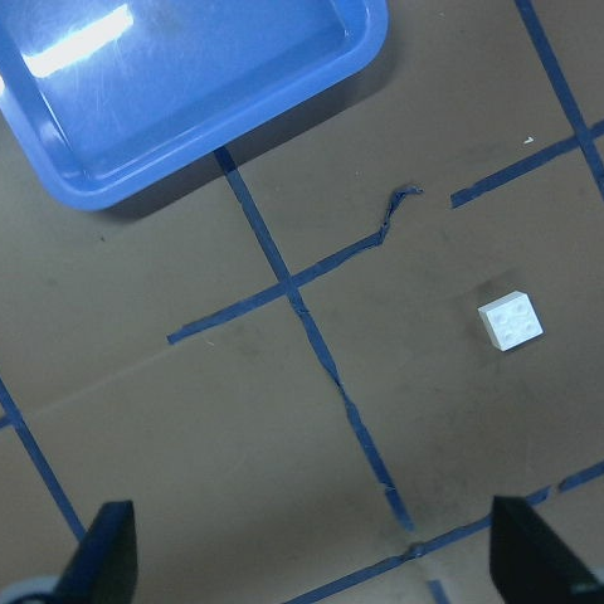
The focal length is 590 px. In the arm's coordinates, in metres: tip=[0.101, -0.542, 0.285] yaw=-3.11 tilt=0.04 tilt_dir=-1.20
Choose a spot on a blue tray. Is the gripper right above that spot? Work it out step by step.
Blue tray: pixel (115, 91)
Spot straight below the gripper: (288, 349)
Gap right in the picture ≈ -0.123 m
Gap up in the picture ≈ 0.195 m
Picture right, in the arm's axes = (cos(yaw), sin(yaw)) = (cos(-3.11), sin(-3.11)) = (-1.000, -0.032)
Picture up, in the arm's axes = (-sin(yaw), cos(yaw)) = (0.032, -1.000)
Move = gap right * picture right + gap up * picture up = -0.123 * (-1.000, -0.032) + 0.195 * (0.032, -1.000) = (0.129, -0.191) m
Goal = tip + move = (0.101, -0.542) + (0.129, -0.191) = (0.230, -0.733) m
Distance to move = sqrt(0.129^2 + (-0.191)^2) = 0.230 m
Lined up (within 0.02 m)? 0.230 >= 0.02, so no
